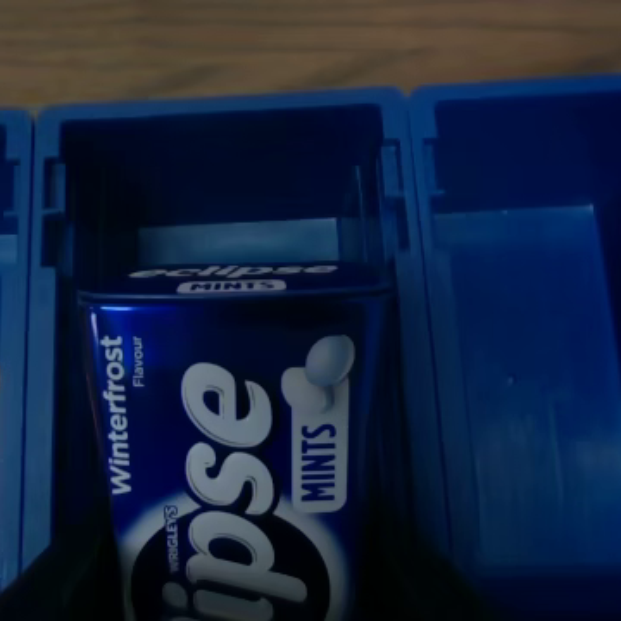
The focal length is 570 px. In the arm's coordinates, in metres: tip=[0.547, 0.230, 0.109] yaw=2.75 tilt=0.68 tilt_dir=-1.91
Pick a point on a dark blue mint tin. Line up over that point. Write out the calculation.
Dark blue mint tin: at (223, 466)
Spot straight below the gripper: (257, 489)
Offset right in the picture ~ -0.002 m
Offset up in the picture ~ 0.006 m
Picture right, in the arm's axes = (cos(yaw), sin(yaw)) = (cos(2.75), sin(2.75)) = (-0.924, 0.382)
Picture up, in the arm's axes = (-sin(yaw), cos(yaw)) = (-0.382, -0.924)
Move = offset right * picture right + offset up * picture up = -0.002 * (-0.924, 0.382) + 0.006 * (-0.382, -0.924) = (0.000, -0.006) m
New position = tip + move = (0.547, 0.230) + (0.000, -0.006) = (0.547, 0.224) m
Length of the move = sqrt(0.000**2 + (-0.006)**2) = 0.006 m
Lined up to begin with (within 0.02 m)? 0.006 < 0.02, so yes
